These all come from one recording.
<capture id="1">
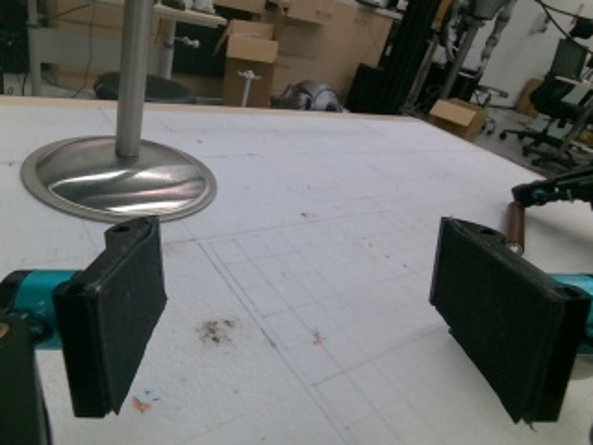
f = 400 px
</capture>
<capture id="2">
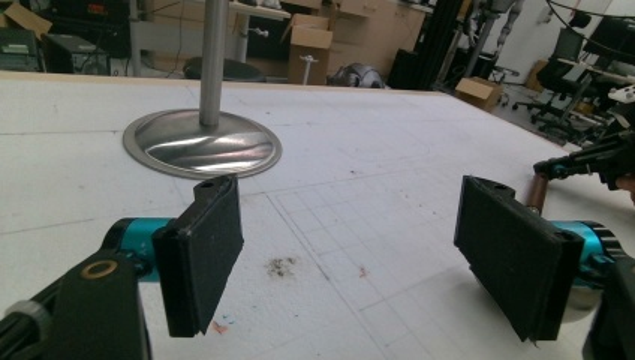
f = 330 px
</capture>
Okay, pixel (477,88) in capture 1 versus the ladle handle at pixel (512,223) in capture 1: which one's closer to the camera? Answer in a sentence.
The closer one is the ladle handle at pixel (512,223) in capture 1.

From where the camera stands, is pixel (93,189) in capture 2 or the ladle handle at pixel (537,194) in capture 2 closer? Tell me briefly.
Should be pixel (93,189) in capture 2.

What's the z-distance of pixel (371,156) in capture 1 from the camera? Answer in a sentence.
Pixel (371,156) in capture 1 sits about 1.7 feet away.

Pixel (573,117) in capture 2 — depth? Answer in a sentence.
I'd estimate 11.5 feet.

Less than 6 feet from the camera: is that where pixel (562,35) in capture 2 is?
No.

